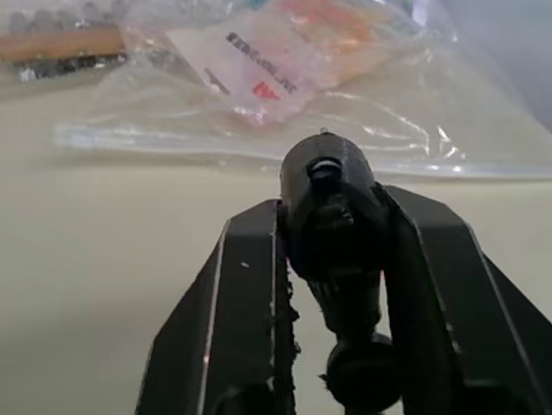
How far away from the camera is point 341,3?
502 mm

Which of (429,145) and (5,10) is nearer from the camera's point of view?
(429,145)

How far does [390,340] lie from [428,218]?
0.024 metres

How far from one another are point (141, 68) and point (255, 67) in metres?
0.088

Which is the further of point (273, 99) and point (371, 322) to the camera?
point (273, 99)

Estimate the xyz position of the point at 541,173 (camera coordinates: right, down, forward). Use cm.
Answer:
(17.4, -2.2, 37.2)

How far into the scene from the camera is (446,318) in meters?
0.065

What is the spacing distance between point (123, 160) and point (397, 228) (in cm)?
31.1

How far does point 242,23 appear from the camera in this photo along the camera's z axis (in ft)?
1.566

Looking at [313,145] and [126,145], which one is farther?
[126,145]

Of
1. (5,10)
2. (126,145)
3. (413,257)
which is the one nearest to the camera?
(413,257)

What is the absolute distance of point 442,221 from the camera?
0.270 feet

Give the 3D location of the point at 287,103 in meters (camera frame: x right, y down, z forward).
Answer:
(0.008, -0.074, 0.406)

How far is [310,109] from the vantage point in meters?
0.403

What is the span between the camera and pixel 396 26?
0.483m

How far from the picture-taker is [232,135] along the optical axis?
14.90 inches

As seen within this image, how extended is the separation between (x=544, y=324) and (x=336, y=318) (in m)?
0.034

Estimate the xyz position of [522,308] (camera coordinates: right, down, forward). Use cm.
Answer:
(2.9, 1.2, 6.8)

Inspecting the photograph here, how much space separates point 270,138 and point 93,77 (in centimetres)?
18.1

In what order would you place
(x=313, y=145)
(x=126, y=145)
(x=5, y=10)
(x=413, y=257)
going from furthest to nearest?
1. (x=5, y=10)
2. (x=126, y=145)
3. (x=313, y=145)
4. (x=413, y=257)

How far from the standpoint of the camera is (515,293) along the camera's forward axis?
0.070 meters

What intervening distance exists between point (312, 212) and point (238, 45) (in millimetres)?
391

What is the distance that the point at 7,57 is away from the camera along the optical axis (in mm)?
456
